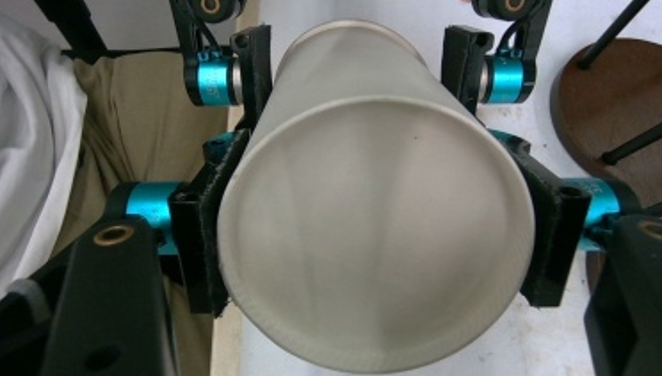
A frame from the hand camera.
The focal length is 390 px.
How far is point (465, 38) from me, looking through this camera?
=> 0.113 metres
What's the length of the vector from point (114, 211) to point (465, 38)?
=> 0.103 metres
What's the distance to point (476, 216) from the camera position?
=> 0.074 metres
Distance of point (114, 211) from the lens?
=> 0.079 metres
